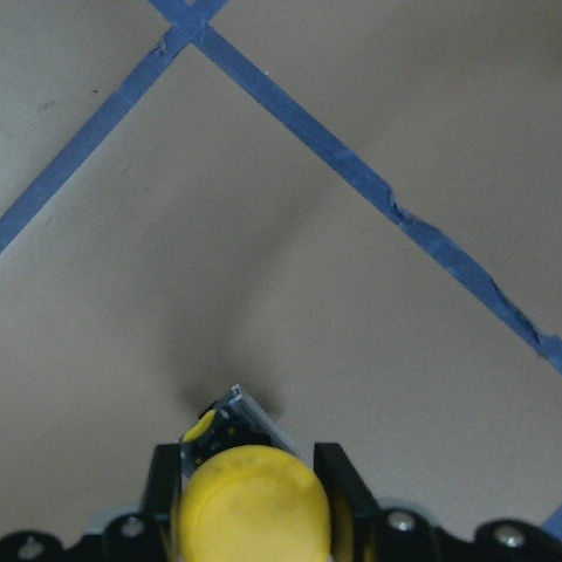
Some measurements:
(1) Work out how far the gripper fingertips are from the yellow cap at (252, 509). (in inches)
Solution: 0.9
